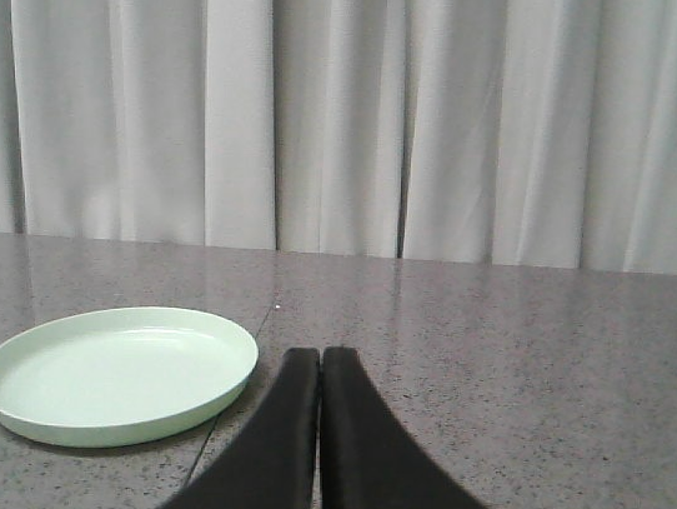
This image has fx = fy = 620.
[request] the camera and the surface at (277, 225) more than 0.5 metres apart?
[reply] yes
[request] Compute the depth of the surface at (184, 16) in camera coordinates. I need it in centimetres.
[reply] 74.4 centimetres
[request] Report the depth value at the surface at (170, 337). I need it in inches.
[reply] 20.3 inches
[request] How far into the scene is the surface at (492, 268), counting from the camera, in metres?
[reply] 0.778 metres
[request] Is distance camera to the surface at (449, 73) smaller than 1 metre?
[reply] yes
